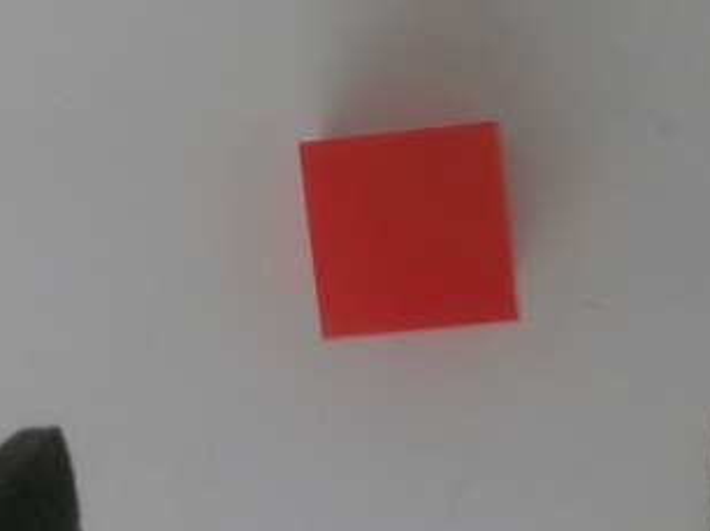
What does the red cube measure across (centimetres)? About 5 centimeters, judging by the image.
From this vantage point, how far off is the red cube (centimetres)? Roughly 25 centimeters.
